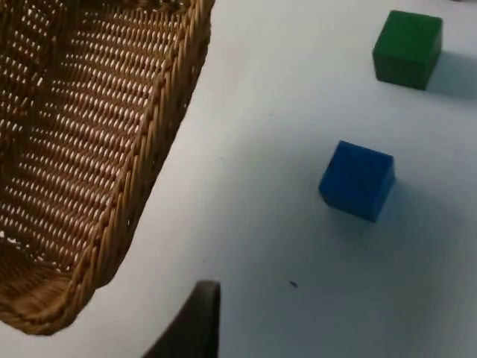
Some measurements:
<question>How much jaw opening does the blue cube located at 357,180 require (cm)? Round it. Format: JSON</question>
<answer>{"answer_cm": 6}</answer>
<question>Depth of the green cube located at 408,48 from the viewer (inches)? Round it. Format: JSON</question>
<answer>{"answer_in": 17}</answer>
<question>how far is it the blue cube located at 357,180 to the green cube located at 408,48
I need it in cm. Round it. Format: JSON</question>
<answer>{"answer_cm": 14}</answer>
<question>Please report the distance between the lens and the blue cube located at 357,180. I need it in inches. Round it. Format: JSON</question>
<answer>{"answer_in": 16}</answer>
